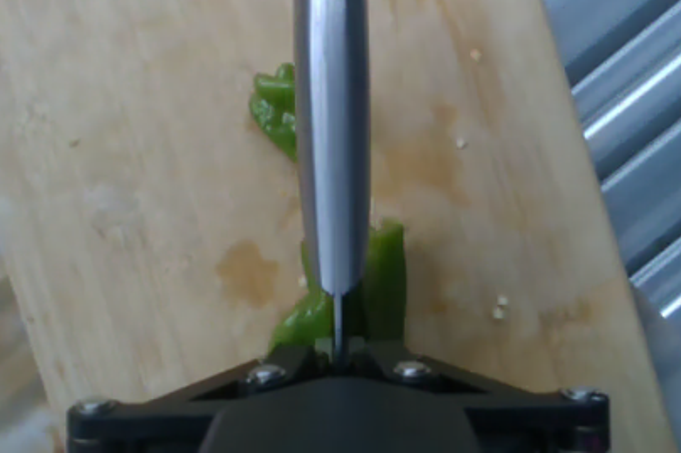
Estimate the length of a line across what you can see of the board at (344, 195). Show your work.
Real size ≈ 23.3 cm
Endpoints: (16, 295), (576, 125)
Size in pixels = √((576 - 16)² + (295 - 125)²) = 585 px
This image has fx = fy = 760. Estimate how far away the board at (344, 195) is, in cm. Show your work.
Distance = focal length × real size / size in pixels = 760 × 23.3 / 585 = 30.3 cm
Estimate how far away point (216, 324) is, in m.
0.305
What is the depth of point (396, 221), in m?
0.301
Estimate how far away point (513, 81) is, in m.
0.301
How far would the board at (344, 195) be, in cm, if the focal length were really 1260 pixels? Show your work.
Distance = focal length × real size / size in pixels = 1260 × 23.3 / 585 = 50.2 cm
